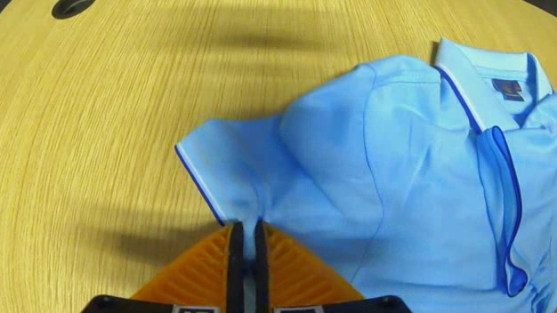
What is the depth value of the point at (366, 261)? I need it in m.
0.152 meters

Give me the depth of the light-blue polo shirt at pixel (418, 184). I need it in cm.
16.7 centimeters

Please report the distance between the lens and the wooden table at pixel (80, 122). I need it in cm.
16.6 centimeters

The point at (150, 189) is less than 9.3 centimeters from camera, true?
No

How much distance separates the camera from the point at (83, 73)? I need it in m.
0.177 meters

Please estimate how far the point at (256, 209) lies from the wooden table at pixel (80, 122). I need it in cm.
14.1 centimeters

